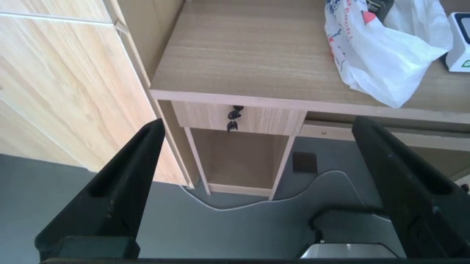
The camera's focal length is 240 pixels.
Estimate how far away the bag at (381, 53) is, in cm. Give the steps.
True span ≈ 17.6 cm
Endpoints: (333, 53), (443, 53)
Span in pixels = 443 - 333 = 110 px
Distance from the camera = focal length * true span / span in pixels = 240 * 17.6 / 110 = 38.4 cm
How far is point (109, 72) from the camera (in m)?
0.500
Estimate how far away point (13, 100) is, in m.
0.652
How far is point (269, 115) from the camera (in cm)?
51.5
